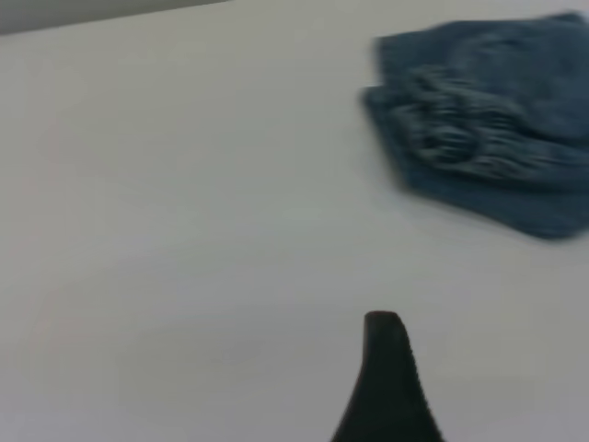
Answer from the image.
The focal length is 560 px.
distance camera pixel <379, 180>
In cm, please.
52.9 cm
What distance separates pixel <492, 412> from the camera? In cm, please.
41.3 cm
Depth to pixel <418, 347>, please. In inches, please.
17.3 in
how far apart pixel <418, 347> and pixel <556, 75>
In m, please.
0.348 m
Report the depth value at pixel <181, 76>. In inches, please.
23.7 in
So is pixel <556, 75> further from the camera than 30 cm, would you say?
yes
